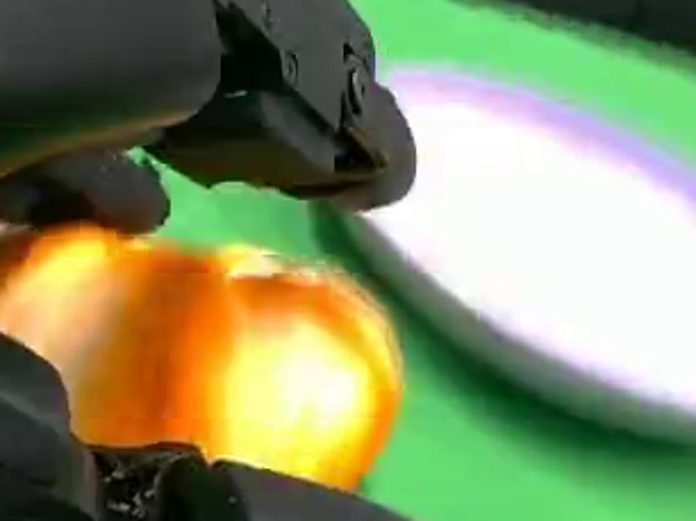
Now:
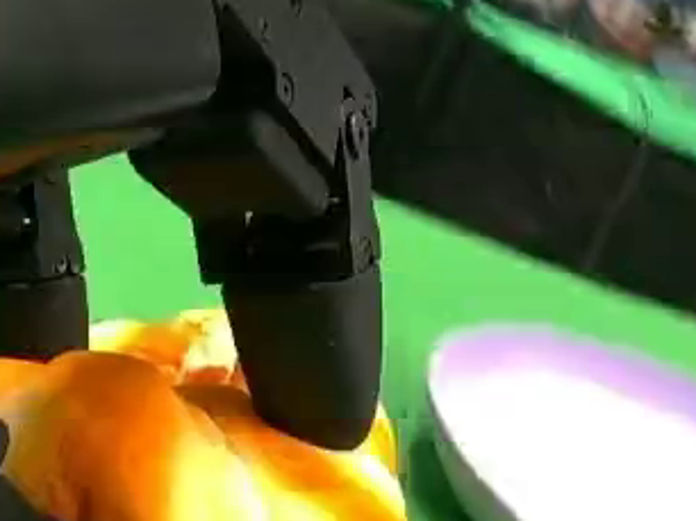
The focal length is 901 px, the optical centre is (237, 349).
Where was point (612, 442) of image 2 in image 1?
[489, 173]
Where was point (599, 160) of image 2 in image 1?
out of view
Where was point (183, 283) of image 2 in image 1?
hidden
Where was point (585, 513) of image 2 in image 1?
[472, 243]
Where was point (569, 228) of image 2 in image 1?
out of view
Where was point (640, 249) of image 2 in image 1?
out of view
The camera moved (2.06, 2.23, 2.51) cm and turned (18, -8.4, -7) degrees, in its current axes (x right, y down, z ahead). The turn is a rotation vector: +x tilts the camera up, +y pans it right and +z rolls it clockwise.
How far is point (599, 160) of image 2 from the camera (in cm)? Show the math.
Same point in image 1: out of view, so can't triangulate
Depth by eye ≈ 88.9 cm
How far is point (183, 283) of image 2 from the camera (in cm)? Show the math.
Same point in image 1: hidden, so can't triangulate
Depth by eye ≈ 32.4 cm
